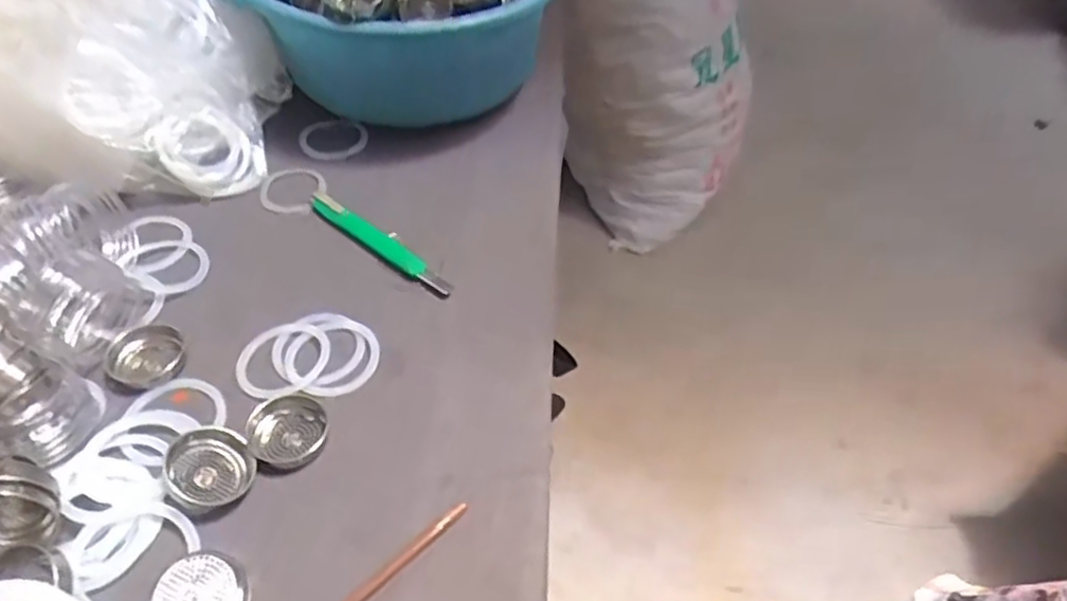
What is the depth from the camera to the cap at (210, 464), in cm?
37.0
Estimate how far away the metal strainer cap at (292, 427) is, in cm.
39.5
